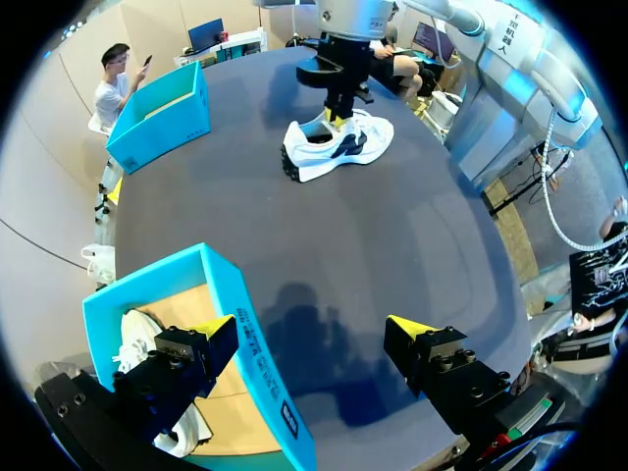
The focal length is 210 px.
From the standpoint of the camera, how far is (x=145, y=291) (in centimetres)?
25.5

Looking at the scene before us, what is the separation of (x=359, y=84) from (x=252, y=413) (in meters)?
0.58

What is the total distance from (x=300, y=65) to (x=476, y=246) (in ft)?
1.72

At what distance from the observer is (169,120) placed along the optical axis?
1.214 feet

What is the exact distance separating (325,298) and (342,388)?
167 millimetres

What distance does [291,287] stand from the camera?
0.35 meters

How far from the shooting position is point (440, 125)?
1.36 m

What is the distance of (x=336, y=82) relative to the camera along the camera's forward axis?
23.4cm

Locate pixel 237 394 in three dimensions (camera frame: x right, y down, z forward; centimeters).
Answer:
(-12.9, 27.0, 27.0)

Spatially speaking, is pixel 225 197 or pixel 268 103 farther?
pixel 268 103

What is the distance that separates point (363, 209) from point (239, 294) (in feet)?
0.92

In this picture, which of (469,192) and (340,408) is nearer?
(340,408)

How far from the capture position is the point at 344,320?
0.33 m

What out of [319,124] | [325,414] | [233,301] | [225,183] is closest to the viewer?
[233,301]

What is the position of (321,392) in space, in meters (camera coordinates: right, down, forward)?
(0.016, 0.259, 0.285)

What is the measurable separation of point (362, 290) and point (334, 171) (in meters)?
0.26

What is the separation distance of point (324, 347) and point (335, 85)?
413mm

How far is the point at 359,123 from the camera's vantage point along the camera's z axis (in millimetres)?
378

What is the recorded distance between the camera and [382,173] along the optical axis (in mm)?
442

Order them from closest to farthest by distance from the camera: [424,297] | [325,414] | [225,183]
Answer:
[325,414] < [424,297] < [225,183]

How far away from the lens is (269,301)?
1.107 feet

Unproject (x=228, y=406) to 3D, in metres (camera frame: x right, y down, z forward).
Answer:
(-0.150, 0.298, 0.258)

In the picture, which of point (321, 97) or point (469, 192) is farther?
point (321, 97)
